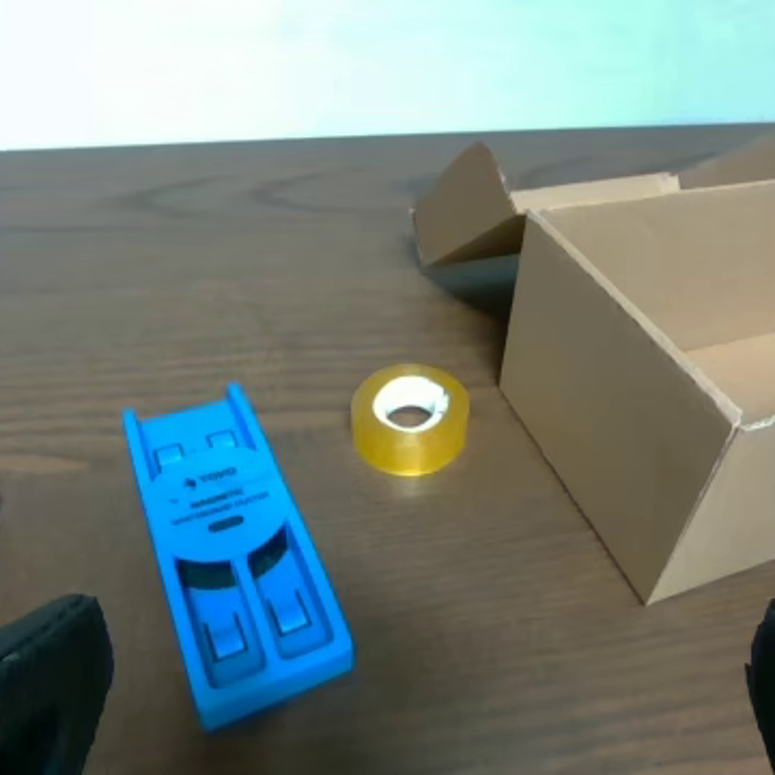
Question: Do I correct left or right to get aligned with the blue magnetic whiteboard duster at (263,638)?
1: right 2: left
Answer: 2

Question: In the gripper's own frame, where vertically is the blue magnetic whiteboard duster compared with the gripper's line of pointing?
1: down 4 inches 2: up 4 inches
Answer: 1

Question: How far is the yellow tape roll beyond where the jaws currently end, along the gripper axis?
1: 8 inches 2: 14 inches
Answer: 1

